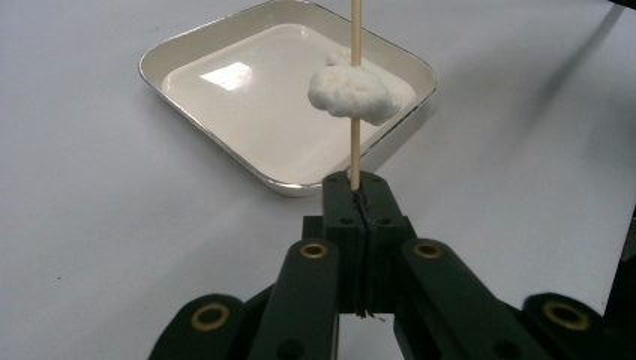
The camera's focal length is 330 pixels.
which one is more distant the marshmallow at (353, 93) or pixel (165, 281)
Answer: Pixel (165, 281)
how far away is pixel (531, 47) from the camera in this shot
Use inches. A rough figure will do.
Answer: About 12 inches
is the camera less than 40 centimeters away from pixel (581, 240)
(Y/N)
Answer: Y
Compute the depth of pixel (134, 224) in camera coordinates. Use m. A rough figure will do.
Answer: About 0.15 meters
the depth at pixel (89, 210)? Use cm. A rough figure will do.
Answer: About 15 centimeters
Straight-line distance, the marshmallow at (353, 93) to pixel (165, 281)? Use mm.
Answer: About 110 millimeters
